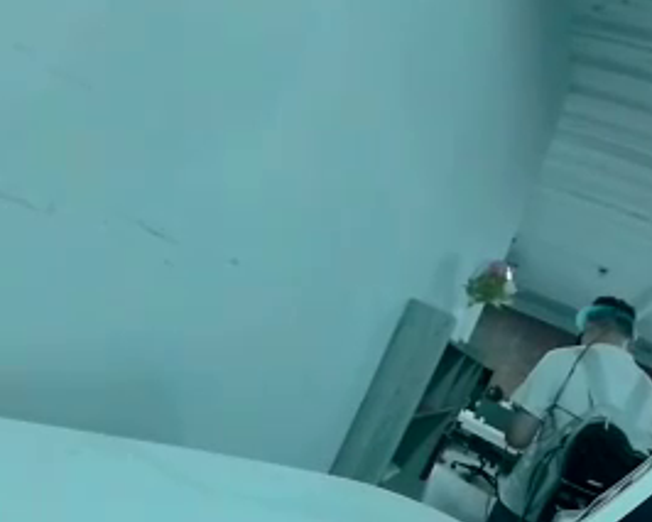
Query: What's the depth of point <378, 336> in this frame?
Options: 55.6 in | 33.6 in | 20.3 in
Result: 33.6 in
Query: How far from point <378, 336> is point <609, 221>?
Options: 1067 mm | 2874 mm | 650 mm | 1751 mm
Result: 2874 mm
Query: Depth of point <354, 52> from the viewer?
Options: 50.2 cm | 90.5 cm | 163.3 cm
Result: 50.2 cm
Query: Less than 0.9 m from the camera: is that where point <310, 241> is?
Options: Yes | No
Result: Yes
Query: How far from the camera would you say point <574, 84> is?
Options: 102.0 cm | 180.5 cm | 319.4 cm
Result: 180.5 cm
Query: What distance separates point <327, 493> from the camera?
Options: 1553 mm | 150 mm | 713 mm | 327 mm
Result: 327 mm
